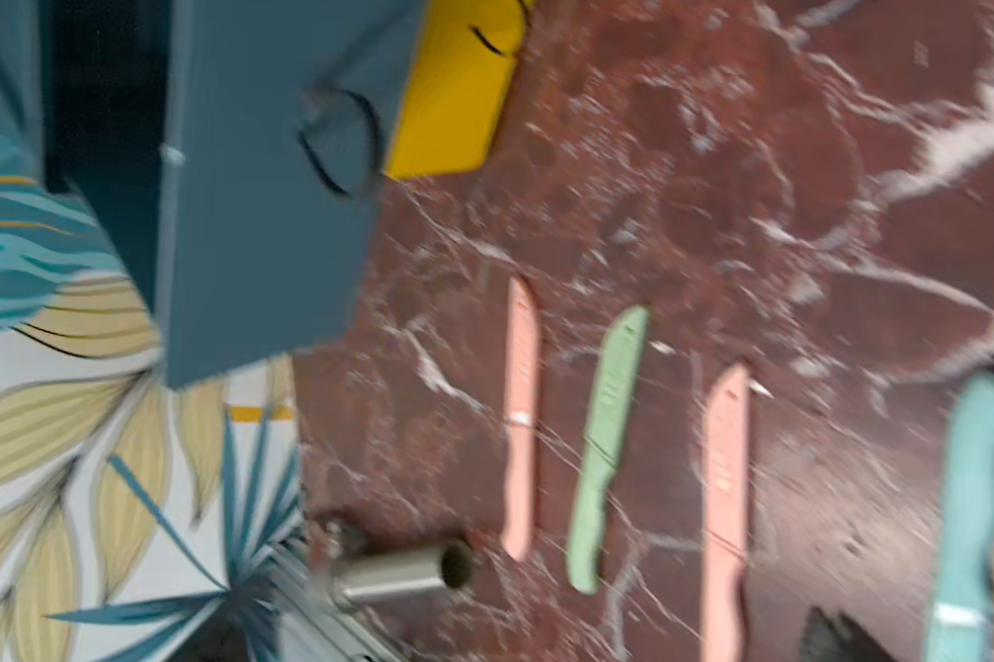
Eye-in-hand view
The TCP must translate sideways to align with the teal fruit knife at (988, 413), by 16.2 cm right.
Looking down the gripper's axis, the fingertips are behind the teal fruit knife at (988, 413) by 13.1 cm.
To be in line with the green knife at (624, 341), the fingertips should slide 5.0 cm right.
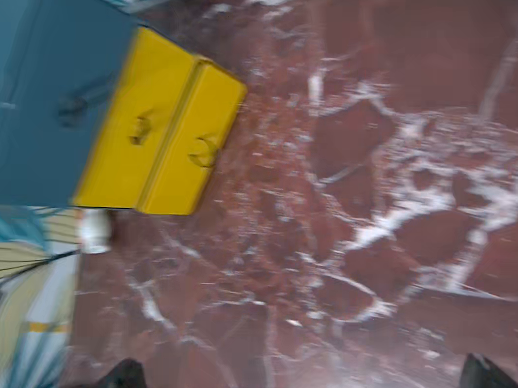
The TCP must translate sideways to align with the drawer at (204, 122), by 12.4 cm left.
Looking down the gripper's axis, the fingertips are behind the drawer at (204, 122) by 33.1 cm.
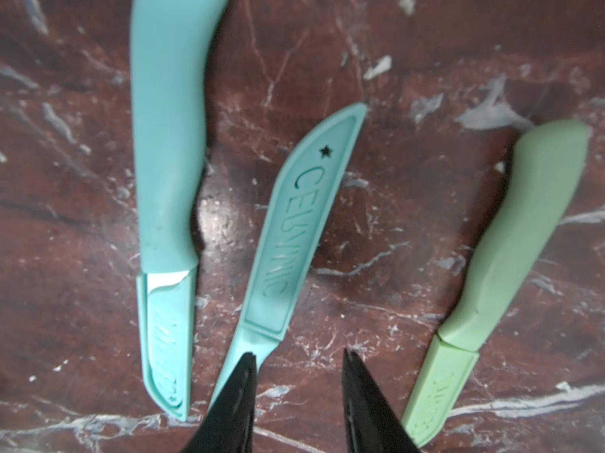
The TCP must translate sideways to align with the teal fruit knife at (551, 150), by 7.2 cm right.
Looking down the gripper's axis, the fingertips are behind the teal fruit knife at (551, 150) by 1.3 cm.
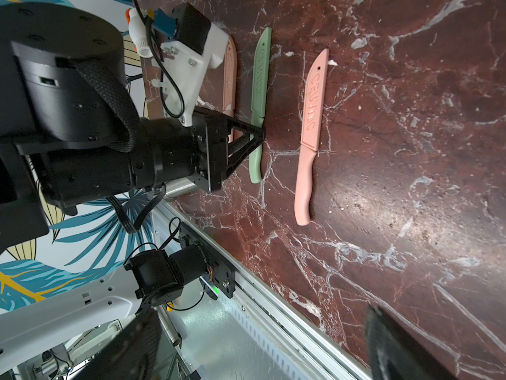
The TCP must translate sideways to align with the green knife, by 0.3 cm left.
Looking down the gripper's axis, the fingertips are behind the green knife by 23.8 cm.
